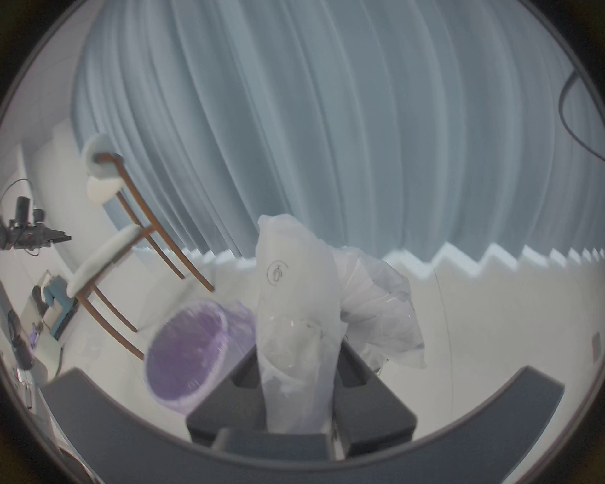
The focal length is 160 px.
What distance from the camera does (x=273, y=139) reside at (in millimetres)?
415

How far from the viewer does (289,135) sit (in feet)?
1.26

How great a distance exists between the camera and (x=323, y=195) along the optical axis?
51.4cm

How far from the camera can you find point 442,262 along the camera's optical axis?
46.8 cm

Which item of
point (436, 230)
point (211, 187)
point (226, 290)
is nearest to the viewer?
point (436, 230)

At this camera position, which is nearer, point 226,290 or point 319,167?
point 319,167

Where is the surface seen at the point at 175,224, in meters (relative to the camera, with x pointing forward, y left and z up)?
(0.905, 0.833, 0.119)

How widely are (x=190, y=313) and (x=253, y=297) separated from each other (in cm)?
31.2

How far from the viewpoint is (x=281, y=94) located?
1.074 feet

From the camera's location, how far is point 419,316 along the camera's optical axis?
0.37 meters

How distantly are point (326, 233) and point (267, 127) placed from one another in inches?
15.58

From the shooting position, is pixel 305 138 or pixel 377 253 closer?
pixel 305 138

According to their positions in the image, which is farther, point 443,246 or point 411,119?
point 443,246

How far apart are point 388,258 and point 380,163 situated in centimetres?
35.6

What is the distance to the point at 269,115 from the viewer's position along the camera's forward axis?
35.4 centimetres

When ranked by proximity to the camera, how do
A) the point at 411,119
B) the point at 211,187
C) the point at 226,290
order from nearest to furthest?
the point at 411,119 → the point at 211,187 → the point at 226,290

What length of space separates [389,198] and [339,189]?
0.16 meters

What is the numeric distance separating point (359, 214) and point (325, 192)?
0.429ft

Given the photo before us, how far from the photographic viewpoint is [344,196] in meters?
0.50

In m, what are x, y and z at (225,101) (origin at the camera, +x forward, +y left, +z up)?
(0.371, 0.232, 0.427)

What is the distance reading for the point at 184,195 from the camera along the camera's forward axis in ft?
2.20

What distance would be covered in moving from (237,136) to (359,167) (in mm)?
386

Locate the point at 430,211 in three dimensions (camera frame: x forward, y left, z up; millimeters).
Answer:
(373, -357, 85)
